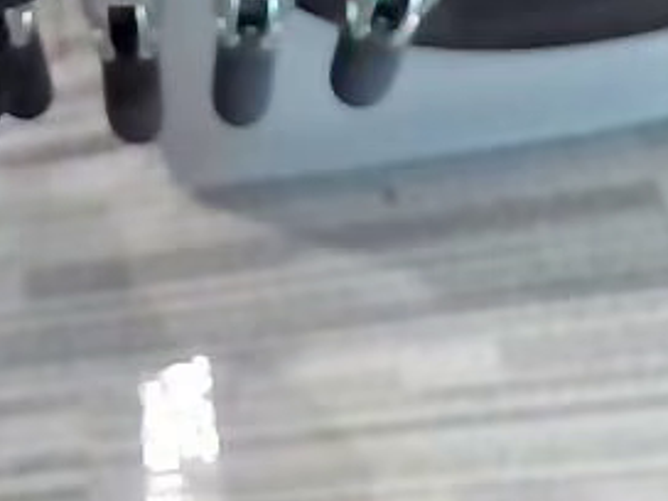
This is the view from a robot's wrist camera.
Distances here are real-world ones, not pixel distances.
Between the spot at pixel column 475, row 362 and the spot at pixel column 568, row 433, the distance is 8.0cm.
The estimated depth of the spot at pixel column 84, row 254 from the camera is 60.9cm.
The real-world distance between the spot at pixel column 251, row 241 and the spot at pixel column 84, row 254 is approximately 14.4cm.
From the spot at pixel column 131, row 268 to the spot at pixel column 116, row 305 it is 3.3cm.
The spot at pixel column 251, row 241 has a depth from the camera of 60.2cm.
The distance from the camera to the spot at pixel column 131, row 268 is 60.2cm.
In this image, the depth of the spot at pixel column 568, row 433 is roughly 56.5cm.
